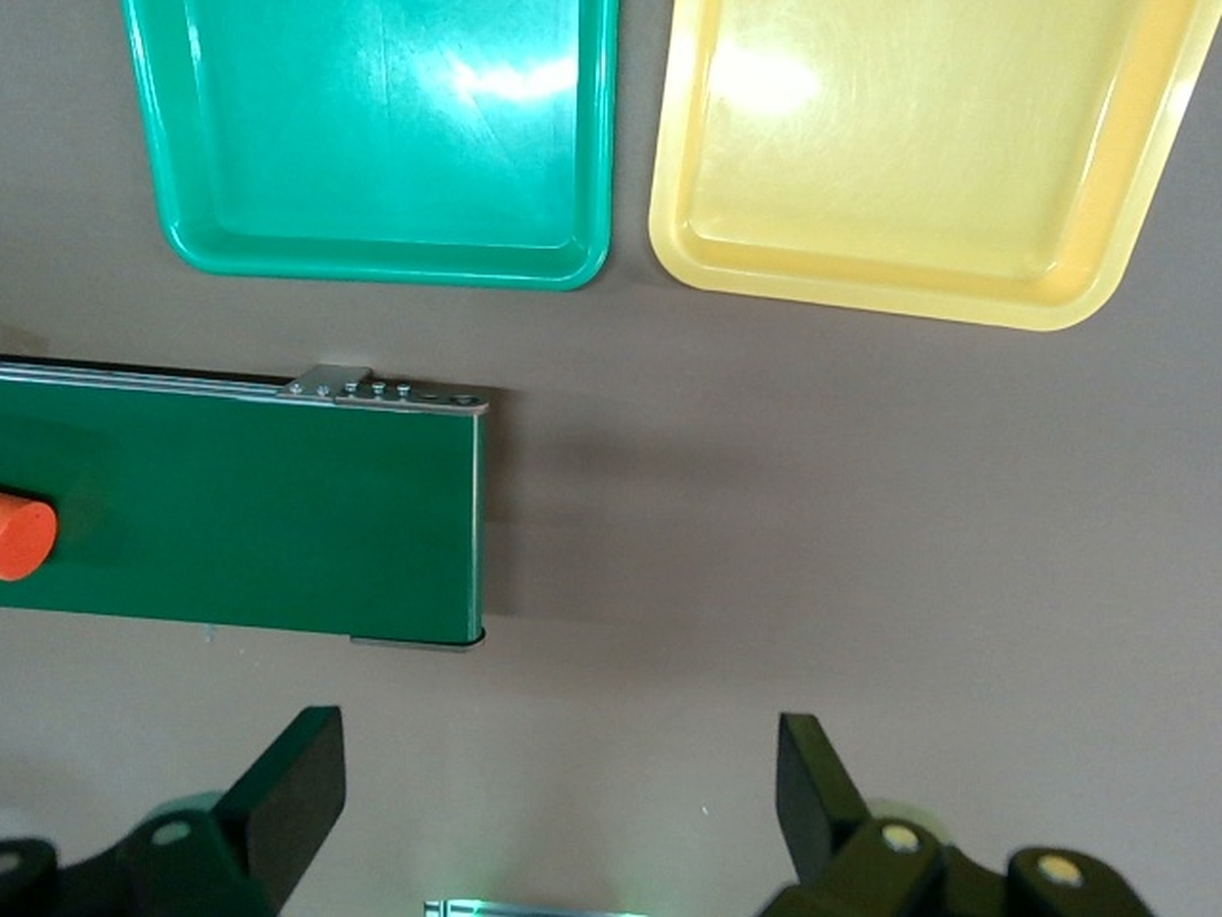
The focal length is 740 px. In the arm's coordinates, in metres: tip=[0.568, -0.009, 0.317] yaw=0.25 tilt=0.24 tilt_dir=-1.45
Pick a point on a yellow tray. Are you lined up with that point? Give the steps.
Yellow tray: at (913, 157)
Spot straight below the gripper: (608, 383)
Gap right in the picture ~ 0.172 m
Gap up in the picture ~ 0.129 m
Picture right, in the arm's axes = (cos(yaw), sin(yaw)) = (cos(0.25), sin(0.25)) = (0.969, 0.247)
Picture up, in the arm's axes = (-sin(yaw), cos(yaw)) = (-0.247, 0.969)
Move = gap right * picture right + gap up * picture up = 0.172 * (0.969, 0.247) + 0.129 * (-0.247, 0.969) = (0.135, 0.167) m
Target = tip + move = (0.568, -0.009) + (0.135, 0.167) = (0.703, 0.158) m
Distance to move = sqrt(0.135**2 + 0.167**2) = 0.215 m
Lined up (within 0.02 m)? 0.215 >= 0.02, so no
